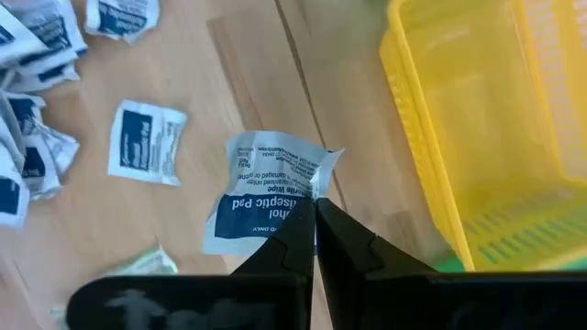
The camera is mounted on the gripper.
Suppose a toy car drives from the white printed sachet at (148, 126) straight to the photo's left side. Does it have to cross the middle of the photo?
no
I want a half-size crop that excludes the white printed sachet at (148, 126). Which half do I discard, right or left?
left
